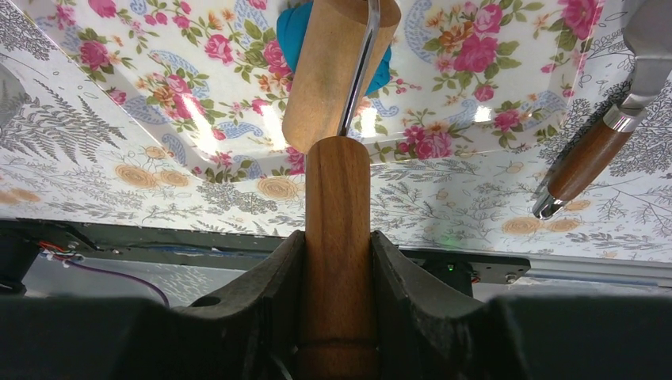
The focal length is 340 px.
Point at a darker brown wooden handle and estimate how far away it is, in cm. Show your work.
Position in the image: (598, 146)
Edges: (573, 148), (601, 171)
Size in pixels = sqrt((601 - 573)**2 + (171 - 148)**2) = 36 px
Physical size ~ 2.5 cm
Depth = focal length * physical size / size in pixels = 340 * 2.5 / 36 = 23.6 cm
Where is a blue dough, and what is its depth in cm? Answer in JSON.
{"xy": [292, 20], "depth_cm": 17.7}
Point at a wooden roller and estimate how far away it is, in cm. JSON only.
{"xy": [337, 24], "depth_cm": 14.8}
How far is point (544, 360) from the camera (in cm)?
3.0
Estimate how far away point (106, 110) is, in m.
0.272
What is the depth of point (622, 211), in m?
0.327
